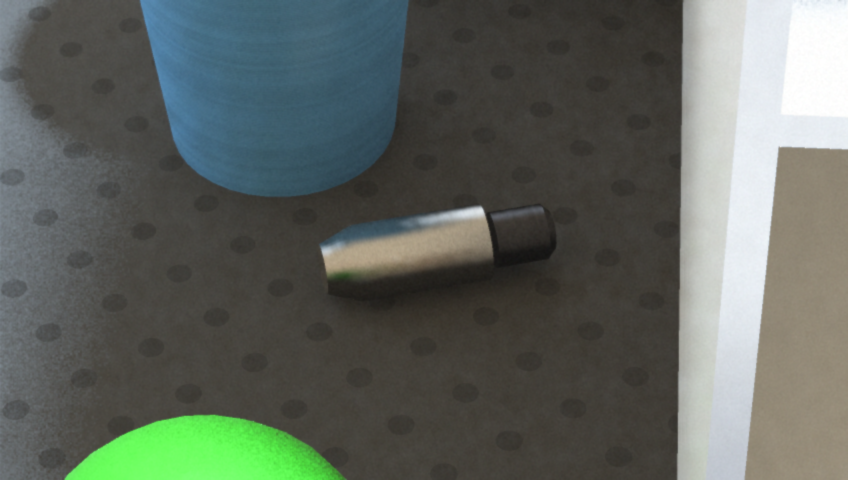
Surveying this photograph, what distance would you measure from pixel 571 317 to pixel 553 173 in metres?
0.042

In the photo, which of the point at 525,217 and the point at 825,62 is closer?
the point at 825,62

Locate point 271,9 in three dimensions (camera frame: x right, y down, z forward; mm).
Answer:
(-30, -45, 538)

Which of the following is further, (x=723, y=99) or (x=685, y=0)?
(x=685, y=0)

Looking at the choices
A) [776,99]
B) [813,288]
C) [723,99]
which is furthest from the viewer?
[813,288]

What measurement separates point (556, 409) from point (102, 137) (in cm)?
12.4

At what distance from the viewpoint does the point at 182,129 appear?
1.901ft

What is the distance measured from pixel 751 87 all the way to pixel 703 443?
0.081 m

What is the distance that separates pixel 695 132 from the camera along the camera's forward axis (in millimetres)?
505

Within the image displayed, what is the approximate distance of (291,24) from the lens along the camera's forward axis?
1.779ft

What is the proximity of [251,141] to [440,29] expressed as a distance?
6.9 cm

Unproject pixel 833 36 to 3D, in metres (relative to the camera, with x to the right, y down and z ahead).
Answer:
(0.053, -0.026, 0.360)

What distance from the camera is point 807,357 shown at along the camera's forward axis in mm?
538

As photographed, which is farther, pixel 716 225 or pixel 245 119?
pixel 245 119

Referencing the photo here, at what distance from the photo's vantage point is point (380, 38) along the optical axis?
1.837 feet

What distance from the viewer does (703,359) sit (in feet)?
1.392

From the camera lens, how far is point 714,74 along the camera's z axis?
1.406 ft

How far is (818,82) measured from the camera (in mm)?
354

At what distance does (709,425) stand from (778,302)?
0.523 feet

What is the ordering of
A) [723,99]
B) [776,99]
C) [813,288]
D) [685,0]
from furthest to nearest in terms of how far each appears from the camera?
[685,0]
[813,288]
[723,99]
[776,99]

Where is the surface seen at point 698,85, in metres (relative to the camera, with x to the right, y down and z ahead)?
(0.049, -0.028, 0.500)

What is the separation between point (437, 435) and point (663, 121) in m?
0.102

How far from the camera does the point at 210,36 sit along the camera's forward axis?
0.547m
